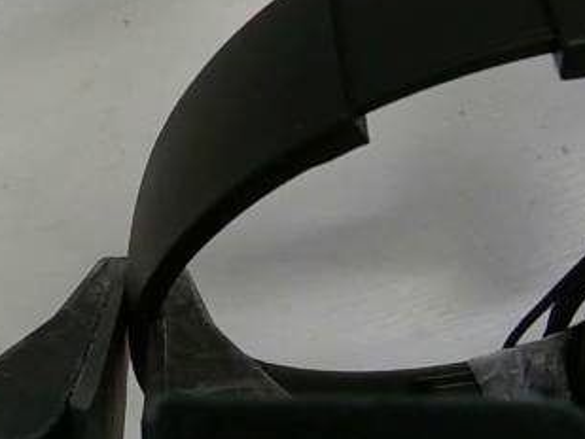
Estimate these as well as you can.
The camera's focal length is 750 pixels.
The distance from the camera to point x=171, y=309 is 0.112 m.
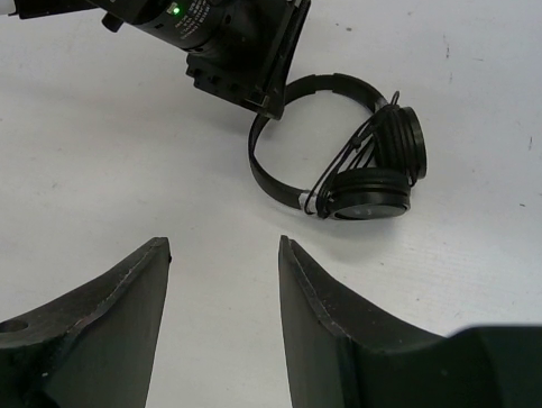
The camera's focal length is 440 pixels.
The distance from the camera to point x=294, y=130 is 0.464 m.
